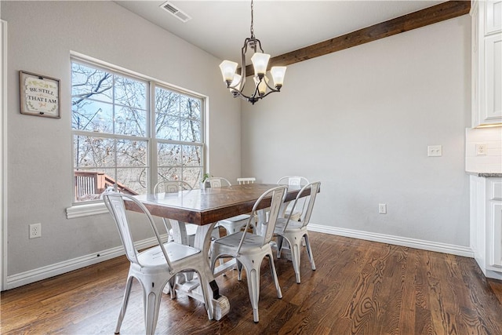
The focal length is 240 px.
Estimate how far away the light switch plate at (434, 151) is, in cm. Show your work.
Endpoints: (427, 151), (442, 151)
True span ≈ 17.9 cm
Apparent span = 442 − 427 = 15 px
Depth = focal length × true span ÷ apparent span = 240 × 17.9 ÷ 15 = 286.4 cm
